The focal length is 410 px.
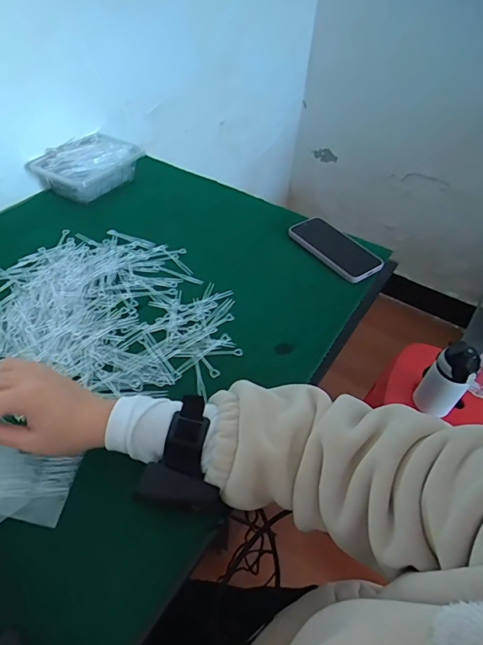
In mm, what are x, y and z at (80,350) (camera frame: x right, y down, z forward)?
(-198, 35, 505)

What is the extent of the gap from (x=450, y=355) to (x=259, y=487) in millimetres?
520

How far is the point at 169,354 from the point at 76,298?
0.159 m

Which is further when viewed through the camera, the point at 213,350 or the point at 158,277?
the point at 158,277

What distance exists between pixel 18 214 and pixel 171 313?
50.7 centimetres

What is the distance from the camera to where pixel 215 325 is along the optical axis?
558mm

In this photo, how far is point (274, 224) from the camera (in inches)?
28.07

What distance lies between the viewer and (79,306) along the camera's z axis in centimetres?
55.7

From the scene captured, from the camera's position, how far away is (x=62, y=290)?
56.8 cm

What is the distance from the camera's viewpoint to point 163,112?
1095 millimetres

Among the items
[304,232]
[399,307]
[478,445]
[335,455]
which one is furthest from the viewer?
[399,307]

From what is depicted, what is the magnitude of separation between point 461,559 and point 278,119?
1.262 m

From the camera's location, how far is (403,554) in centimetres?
29.5

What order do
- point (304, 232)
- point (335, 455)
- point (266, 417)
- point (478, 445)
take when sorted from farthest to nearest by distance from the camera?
point (304, 232) → point (266, 417) → point (335, 455) → point (478, 445)

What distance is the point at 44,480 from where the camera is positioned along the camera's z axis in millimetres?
398

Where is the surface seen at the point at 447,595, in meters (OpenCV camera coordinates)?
(0.120, 0.160, 0.241)

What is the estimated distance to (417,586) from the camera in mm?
275

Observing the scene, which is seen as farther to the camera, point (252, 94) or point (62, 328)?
point (252, 94)

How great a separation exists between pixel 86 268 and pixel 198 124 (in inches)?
27.20

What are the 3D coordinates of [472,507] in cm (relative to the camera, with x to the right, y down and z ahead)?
(14.4, 11.5, 25.6)

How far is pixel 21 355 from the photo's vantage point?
494mm

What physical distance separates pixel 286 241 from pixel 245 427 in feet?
1.349

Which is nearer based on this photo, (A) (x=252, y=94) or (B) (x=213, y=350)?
(B) (x=213, y=350)
